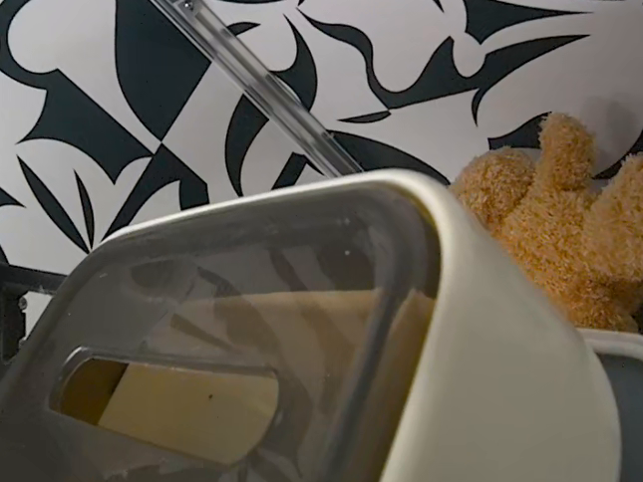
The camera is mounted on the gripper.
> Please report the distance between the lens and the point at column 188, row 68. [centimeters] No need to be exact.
85 cm
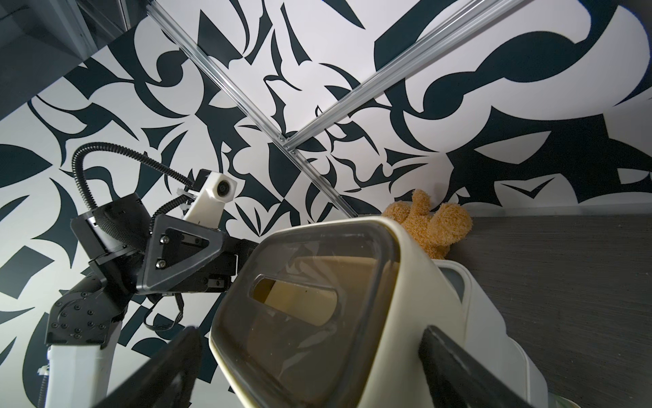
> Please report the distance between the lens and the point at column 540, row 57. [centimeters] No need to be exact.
33 cm
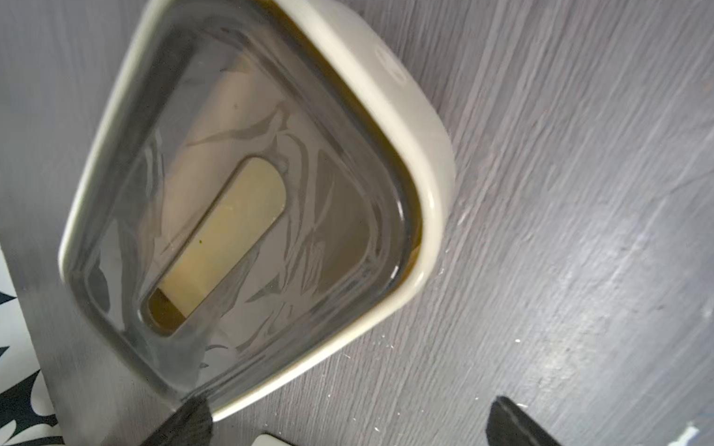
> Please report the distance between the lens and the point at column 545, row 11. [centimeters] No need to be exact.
12 cm
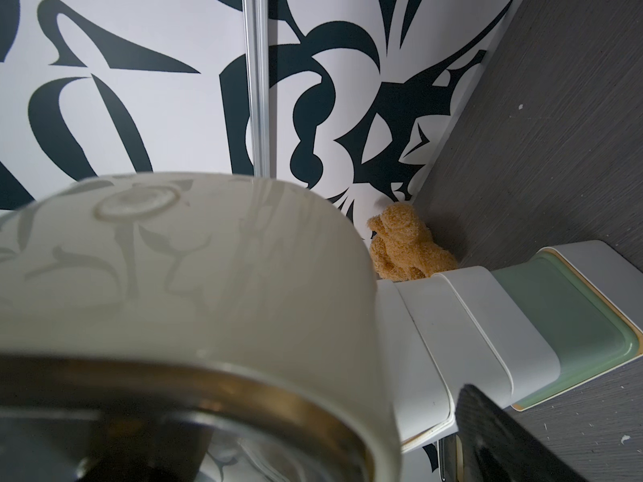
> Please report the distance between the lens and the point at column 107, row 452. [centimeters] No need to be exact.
8 cm
